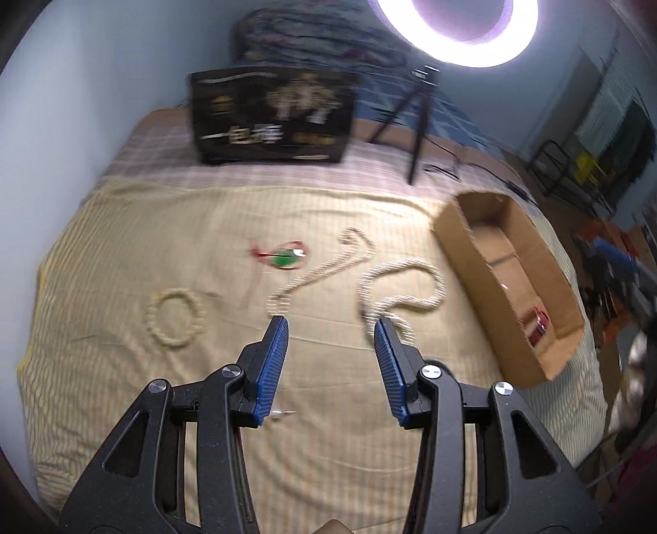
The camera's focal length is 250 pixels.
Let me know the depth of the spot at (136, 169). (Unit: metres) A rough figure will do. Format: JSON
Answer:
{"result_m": 0.31}
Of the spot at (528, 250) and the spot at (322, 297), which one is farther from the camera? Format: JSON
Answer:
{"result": "spot at (528, 250)"}
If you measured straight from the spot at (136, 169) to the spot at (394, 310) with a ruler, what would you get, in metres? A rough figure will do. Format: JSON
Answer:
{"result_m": 0.44}
